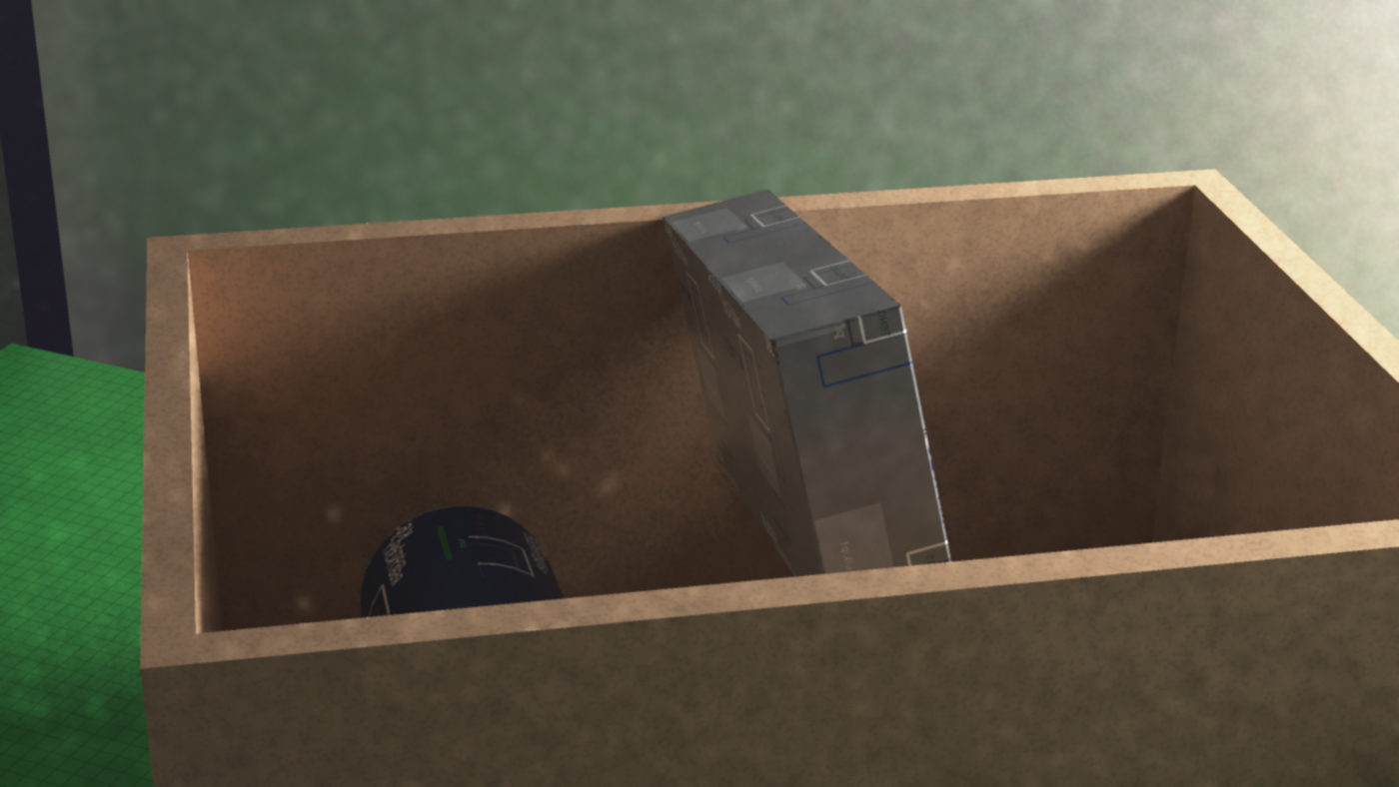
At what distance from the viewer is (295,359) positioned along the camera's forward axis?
795mm

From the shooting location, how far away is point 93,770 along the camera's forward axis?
88.0 centimetres

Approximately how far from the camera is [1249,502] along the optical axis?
2.658ft

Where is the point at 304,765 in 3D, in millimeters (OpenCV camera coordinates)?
(-97, 92, 574)

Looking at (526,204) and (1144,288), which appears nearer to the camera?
(1144,288)

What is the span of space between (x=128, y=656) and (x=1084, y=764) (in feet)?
1.53

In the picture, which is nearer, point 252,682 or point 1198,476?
point 252,682

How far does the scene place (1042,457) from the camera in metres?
0.88

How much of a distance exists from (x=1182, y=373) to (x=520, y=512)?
249 millimetres

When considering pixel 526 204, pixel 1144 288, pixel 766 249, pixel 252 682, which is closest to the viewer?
pixel 252 682

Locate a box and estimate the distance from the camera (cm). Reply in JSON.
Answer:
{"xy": [807, 389], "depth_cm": 64.6}

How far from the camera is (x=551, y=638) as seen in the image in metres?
0.57

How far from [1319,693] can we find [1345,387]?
13.6cm

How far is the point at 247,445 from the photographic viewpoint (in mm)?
806

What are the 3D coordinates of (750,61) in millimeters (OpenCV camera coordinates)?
(23, -150, 1052)

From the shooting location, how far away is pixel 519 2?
1085 millimetres

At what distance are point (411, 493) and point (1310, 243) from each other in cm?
40.7

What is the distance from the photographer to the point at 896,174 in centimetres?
104.8
